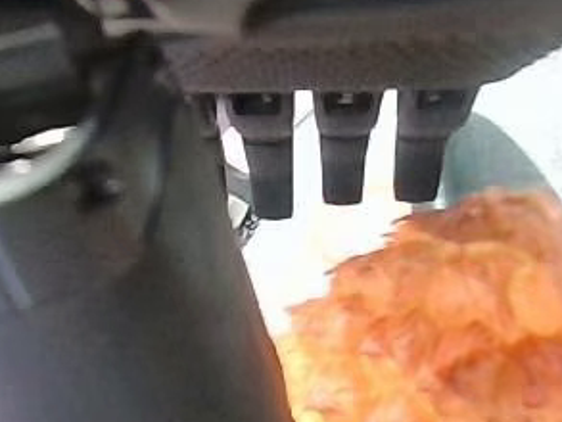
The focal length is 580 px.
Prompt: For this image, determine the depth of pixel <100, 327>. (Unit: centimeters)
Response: 5.4 cm

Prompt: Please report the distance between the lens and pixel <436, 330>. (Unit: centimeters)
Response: 10.2 cm

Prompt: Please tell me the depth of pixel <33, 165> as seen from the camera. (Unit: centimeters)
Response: 4.8 cm

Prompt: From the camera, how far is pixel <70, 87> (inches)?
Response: 2.1 in

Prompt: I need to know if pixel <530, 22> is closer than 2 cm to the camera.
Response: No

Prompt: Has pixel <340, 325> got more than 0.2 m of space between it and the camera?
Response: No

